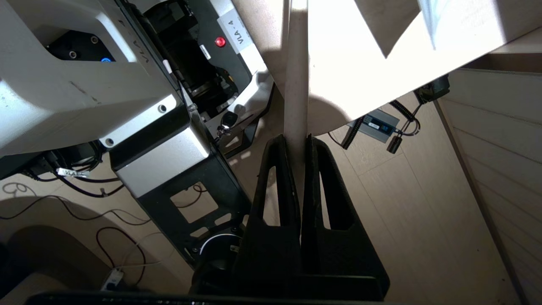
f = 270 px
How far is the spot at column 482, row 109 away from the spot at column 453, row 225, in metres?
approx 0.659 m
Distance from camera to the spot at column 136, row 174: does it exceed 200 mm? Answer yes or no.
Yes.
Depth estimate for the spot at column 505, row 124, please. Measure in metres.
Approximately 0.692 m.
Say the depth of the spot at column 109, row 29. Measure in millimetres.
The depth is 326 mm.
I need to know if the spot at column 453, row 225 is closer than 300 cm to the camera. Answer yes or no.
Yes.
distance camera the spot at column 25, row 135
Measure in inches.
It's about 7.2 in away.
